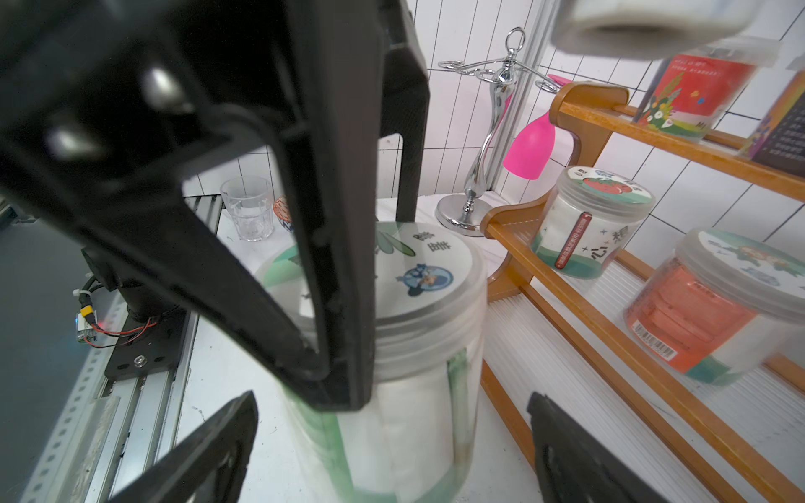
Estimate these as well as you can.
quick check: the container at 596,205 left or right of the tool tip right
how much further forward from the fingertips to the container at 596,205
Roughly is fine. 19 cm
